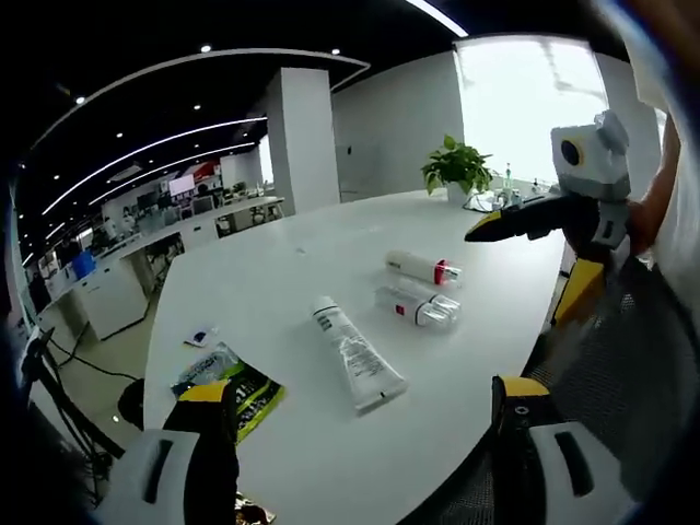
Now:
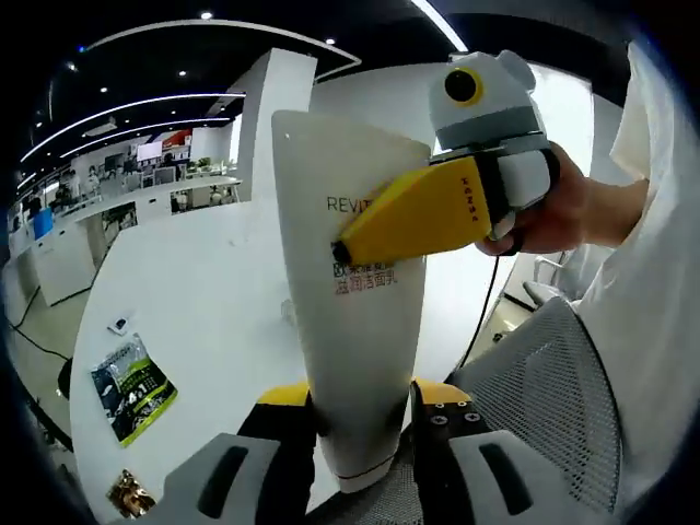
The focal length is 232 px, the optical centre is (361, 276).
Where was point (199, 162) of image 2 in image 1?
[234, 188]
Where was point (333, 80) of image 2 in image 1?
[348, 88]
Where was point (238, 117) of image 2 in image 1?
[264, 140]
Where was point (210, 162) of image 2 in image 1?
[245, 186]
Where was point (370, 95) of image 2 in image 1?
[388, 96]
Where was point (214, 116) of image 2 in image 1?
[239, 143]
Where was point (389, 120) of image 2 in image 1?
[413, 118]
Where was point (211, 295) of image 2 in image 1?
[291, 300]
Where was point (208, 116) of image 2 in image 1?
[232, 144]
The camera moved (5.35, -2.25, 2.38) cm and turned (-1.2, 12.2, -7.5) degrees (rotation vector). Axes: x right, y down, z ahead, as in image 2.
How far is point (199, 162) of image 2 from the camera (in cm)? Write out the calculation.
Match in image 1: (234, 188)
Lens distortion: too large to triangulate
Depth by eye ≈ 367.8 cm
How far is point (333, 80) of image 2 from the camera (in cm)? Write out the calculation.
Match in image 1: (348, 88)
Lens distortion: too large to triangulate
Depth by eye ≈ 269.7 cm
